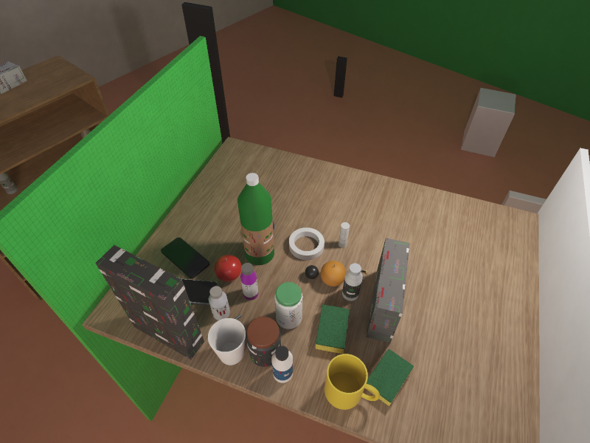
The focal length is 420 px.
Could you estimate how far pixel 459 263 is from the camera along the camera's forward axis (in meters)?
1.238

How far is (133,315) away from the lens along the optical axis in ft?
3.352

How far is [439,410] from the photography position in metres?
0.967

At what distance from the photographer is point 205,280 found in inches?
46.69

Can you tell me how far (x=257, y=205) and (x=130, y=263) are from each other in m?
0.332

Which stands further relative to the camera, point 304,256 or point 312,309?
point 304,256

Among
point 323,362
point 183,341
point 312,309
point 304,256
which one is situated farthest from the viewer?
point 304,256

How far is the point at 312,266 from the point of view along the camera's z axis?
1.184 m

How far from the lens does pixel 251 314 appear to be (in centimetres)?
112.7

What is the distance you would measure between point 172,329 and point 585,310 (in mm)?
894

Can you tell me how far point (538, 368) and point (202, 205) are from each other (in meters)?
1.058

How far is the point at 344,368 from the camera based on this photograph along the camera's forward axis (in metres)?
1.002

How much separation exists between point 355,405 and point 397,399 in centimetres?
10.2

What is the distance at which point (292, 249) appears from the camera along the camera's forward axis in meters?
1.241

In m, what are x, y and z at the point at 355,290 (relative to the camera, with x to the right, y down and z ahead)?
(0.160, 0.184, 1.115)

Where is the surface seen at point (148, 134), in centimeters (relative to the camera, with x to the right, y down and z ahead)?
(-42.5, -25.3, 121.4)

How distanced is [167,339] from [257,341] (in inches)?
9.12

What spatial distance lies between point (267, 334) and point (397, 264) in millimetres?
363

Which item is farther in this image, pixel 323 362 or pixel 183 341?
pixel 323 362

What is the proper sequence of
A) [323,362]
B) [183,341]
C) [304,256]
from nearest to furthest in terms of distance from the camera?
[183,341] < [323,362] < [304,256]

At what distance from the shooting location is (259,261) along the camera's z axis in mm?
1216

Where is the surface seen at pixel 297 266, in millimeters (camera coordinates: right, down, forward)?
(8, 133, 1229)

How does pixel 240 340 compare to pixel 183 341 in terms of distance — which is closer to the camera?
pixel 183 341
